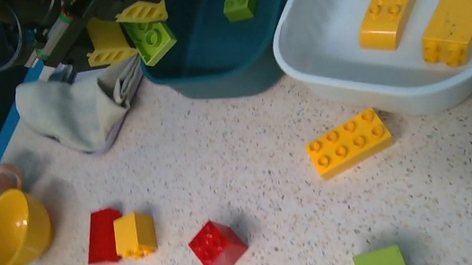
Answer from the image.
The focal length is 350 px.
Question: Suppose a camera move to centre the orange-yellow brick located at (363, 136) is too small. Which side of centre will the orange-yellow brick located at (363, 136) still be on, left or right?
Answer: right

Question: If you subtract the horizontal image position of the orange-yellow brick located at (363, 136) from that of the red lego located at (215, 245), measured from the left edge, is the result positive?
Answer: no

